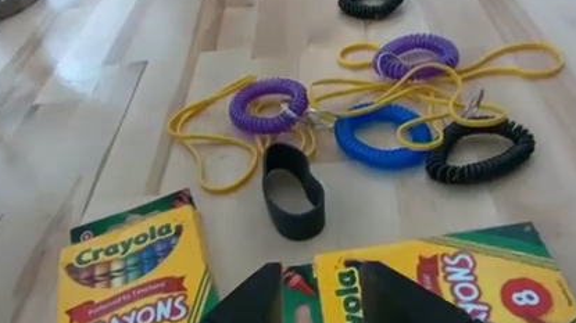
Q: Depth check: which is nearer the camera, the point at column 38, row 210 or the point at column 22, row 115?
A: point at column 38, row 210
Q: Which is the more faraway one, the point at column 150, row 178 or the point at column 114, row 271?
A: point at column 150, row 178
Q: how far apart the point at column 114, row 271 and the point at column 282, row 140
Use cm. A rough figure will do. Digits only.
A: 12
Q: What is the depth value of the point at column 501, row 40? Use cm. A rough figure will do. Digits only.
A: 32
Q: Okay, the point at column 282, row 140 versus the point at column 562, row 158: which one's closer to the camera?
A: point at column 562, row 158
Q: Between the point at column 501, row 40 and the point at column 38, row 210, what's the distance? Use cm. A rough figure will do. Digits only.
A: 33
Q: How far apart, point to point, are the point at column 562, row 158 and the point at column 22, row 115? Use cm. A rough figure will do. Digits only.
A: 37
